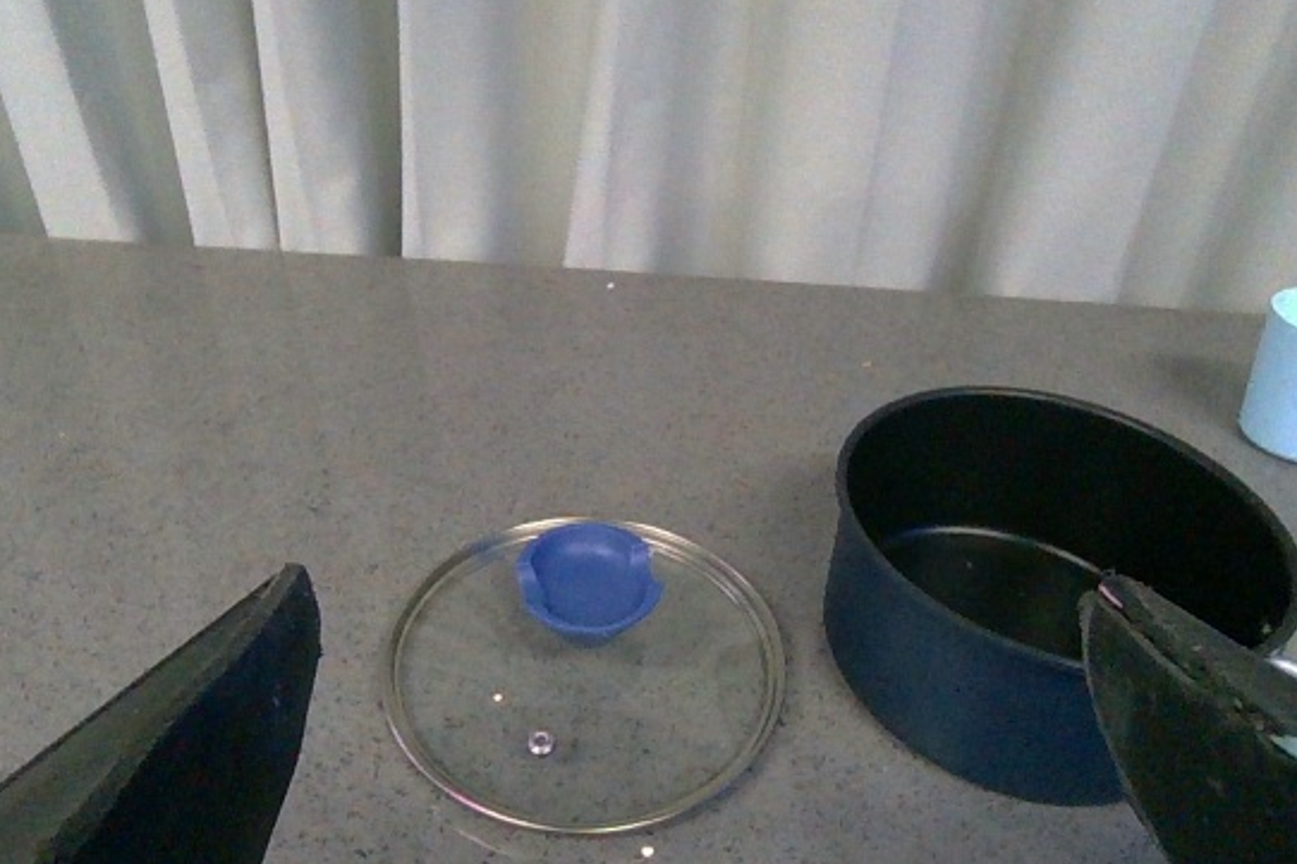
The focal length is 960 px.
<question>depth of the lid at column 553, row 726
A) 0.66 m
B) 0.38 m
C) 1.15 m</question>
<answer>B</answer>
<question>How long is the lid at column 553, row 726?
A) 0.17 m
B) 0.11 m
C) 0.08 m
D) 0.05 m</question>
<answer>A</answer>
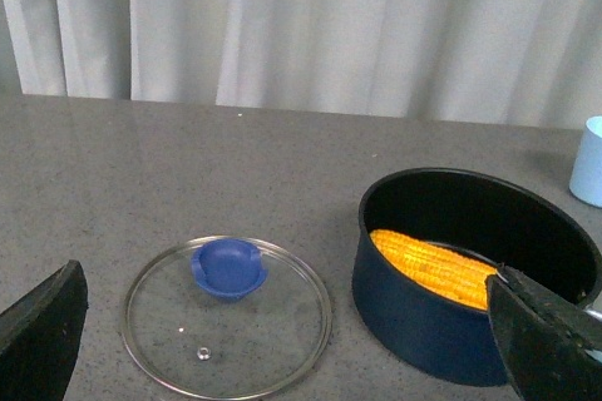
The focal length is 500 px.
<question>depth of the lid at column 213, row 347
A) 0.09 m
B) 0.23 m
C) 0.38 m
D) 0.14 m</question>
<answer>C</answer>
